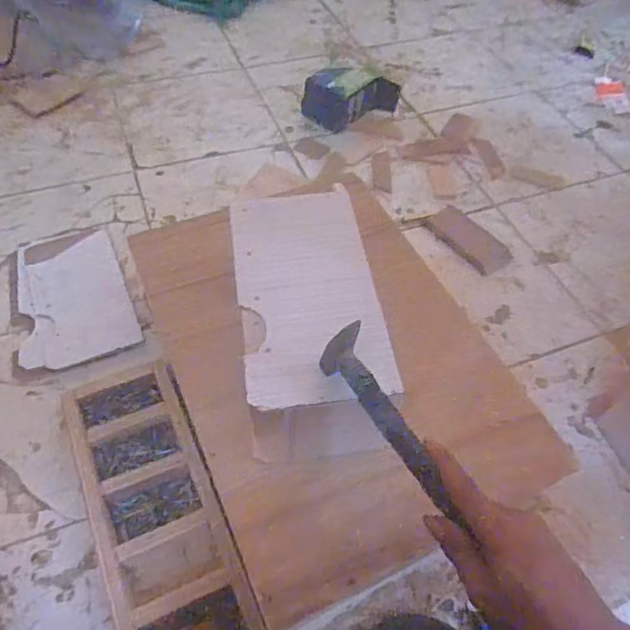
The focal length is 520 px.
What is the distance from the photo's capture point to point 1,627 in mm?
541

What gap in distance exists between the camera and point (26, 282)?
0.777 meters

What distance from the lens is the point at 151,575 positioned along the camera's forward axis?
0.571 m

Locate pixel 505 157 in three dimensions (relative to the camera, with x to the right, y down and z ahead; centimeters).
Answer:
(37.3, -30.8, 101.4)

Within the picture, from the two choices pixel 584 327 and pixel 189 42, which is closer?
pixel 584 327

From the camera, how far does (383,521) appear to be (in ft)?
1.597

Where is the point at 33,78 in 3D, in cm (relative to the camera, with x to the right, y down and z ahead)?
(-57.0, -47.8, 105.0)

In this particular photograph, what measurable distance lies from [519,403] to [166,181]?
2.314ft

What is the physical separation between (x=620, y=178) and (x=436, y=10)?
691mm

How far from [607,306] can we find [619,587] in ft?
1.369

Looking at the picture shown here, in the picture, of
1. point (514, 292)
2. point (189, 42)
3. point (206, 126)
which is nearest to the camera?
point (514, 292)

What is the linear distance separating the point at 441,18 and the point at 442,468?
4.289 ft

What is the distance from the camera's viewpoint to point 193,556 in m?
0.592

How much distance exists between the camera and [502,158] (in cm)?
101.4

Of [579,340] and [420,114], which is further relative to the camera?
[420,114]

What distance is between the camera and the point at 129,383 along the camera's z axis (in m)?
0.667

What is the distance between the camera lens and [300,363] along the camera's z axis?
17.42 inches

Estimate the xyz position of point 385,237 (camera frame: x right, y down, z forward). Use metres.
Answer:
(0.094, -0.104, 0.695)

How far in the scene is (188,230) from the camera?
0.681 m

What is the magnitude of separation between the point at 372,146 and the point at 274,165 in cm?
19.9

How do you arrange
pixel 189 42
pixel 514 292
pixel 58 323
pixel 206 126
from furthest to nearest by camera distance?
pixel 189 42 → pixel 206 126 → pixel 514 292 → pixel 58 323

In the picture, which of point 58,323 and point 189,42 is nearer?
point 58,323

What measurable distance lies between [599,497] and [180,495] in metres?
0.511
